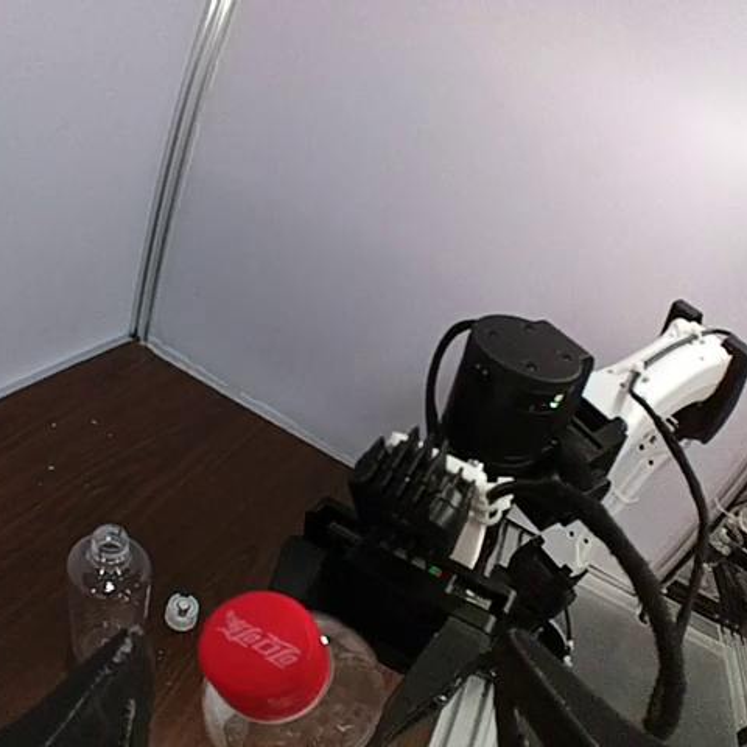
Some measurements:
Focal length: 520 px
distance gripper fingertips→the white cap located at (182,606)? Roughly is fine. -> ~44 centimetres
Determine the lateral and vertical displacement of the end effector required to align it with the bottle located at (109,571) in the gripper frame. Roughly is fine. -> Left by 16 centimetres and down by 18 centimetres
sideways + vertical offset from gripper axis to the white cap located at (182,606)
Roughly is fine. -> Left by 14 centimetres and down by 31 centimetres
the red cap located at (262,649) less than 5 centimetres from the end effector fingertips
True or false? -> True
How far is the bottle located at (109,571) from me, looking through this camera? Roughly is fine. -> ~35 centimetres
